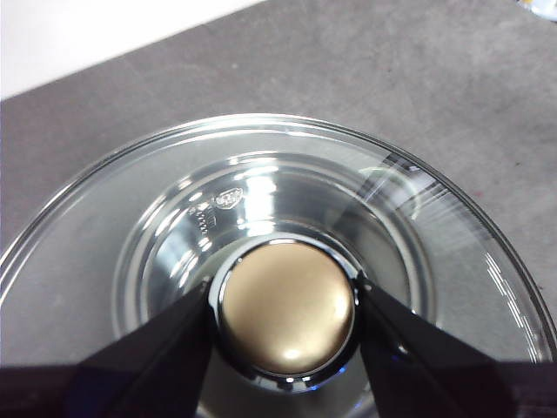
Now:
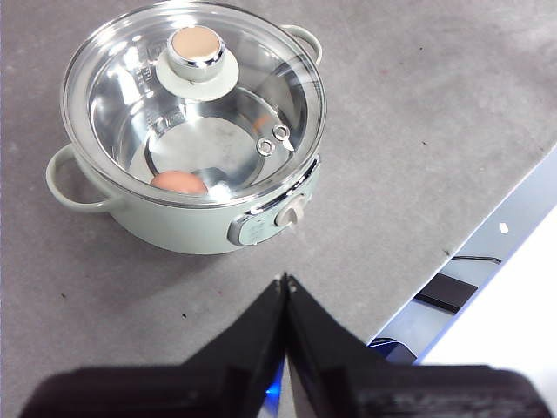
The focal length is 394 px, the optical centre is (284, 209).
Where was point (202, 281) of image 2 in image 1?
out of view
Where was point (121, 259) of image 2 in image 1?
out of view
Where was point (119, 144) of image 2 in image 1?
hidden
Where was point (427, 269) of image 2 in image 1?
out of view
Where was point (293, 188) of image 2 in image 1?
hidden
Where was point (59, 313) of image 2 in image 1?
out of view
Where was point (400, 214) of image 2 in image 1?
hidden
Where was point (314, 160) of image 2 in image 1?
hidden
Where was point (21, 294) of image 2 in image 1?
out of view
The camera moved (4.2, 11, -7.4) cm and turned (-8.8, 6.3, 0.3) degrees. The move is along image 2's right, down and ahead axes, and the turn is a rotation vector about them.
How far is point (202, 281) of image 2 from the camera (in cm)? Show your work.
In image 1: out of view, so can't triangulate
Depth by eye ≈ 43.9 cm
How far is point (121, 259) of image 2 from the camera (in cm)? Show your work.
In image 1: out of view, so can't triangulate
Depth by eye ≈ 43.9 cm
